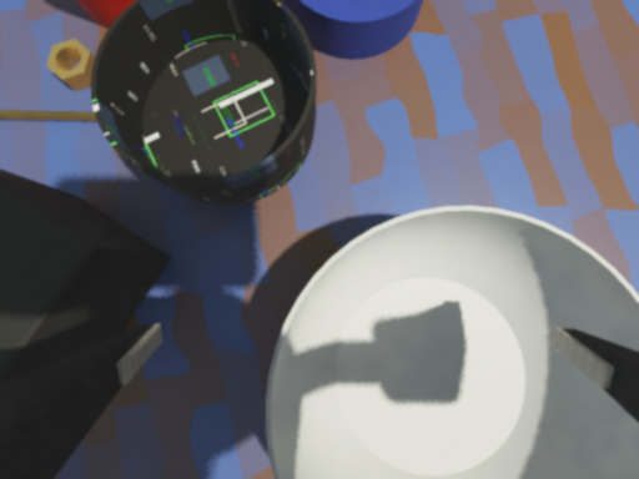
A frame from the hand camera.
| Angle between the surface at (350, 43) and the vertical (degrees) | 0 deg |
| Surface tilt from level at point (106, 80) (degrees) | 90 deg |
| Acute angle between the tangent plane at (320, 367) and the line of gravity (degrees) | 49 deg |
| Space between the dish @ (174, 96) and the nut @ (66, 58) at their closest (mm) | 24mm |
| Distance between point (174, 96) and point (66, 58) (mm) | 50mm |
